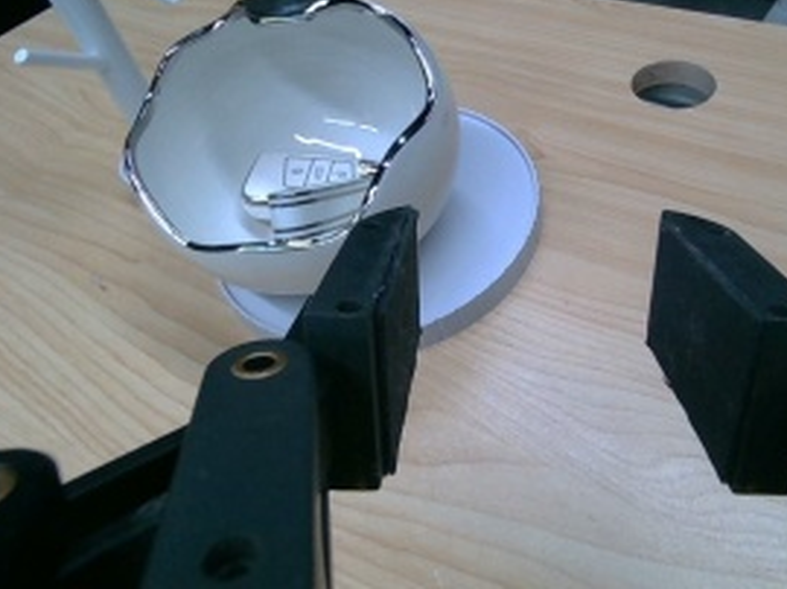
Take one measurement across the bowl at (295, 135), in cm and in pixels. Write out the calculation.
Actual span ≈ 12.6 cm
Edges: (147, 212), (434, 64)
Apparent span = √((434 − 147)² + (212 − 64)²) = 323 px
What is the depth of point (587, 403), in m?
0.252
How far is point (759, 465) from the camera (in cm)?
8.0
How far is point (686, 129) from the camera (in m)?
0.355
